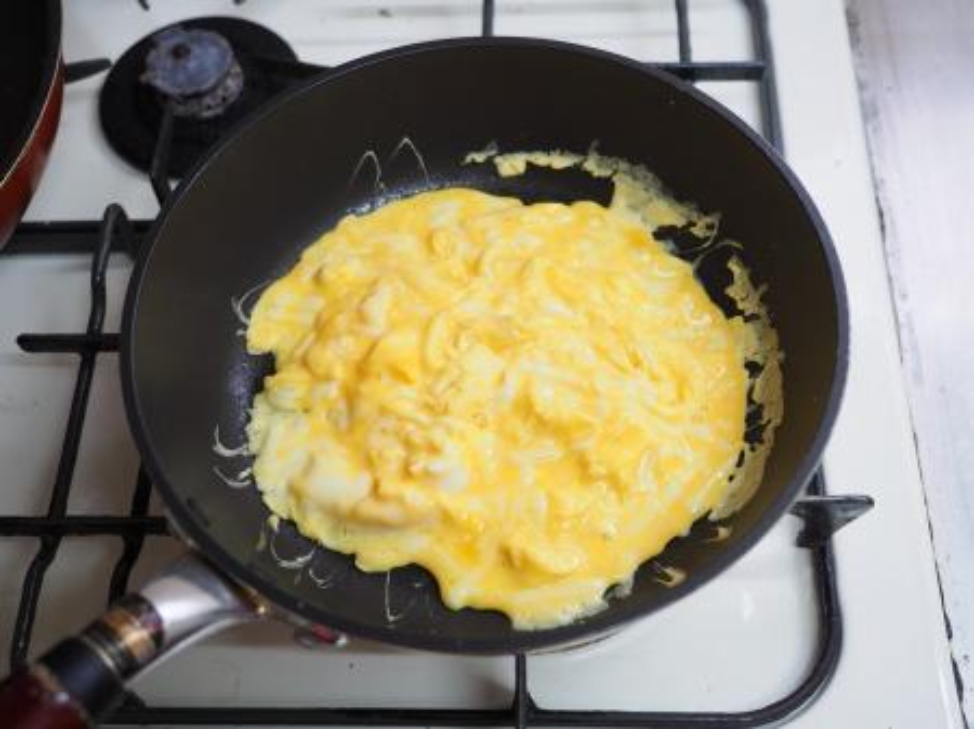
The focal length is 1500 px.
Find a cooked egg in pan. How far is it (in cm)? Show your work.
Location: (498, 396)
Opposite edges: (247, 345), (741, 427)
Size in pixels = sqrt((741 - 247)^2 + (427 - 345)^2) = 501 px
True size: about 19.6 cm
Distance from the camera = focal length * true size / size in pixels = 1500 * 19.6 / 501 = 58.7 cm
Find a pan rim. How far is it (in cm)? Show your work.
Location: (542, 634)
Opposite edges: (133, 433), (847, 310)
Size in pixels = sqrt((847 - 133)^2 + (433 - 310)^2) = 725 px
True size: about 23.6 cm
Distance from the camera = focal length * true size / size in pixels = 1500 * 23.6 / 725 = 48.8 cm
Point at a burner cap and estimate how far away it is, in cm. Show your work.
Location: (189, 87)
Opposite edges: (104, 133), (280, 37)
Size in pixels = sqrt((280 - 104)^2 + (133 - 37)^2) = 200 px
True size: about 8.6 cm
Distance from the camera = focal length * true size / size in pixels = 1500 * 8.6 / 200 = 64.5 cm
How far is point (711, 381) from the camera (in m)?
0.596
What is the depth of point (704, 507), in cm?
56.9
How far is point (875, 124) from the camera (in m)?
0.676
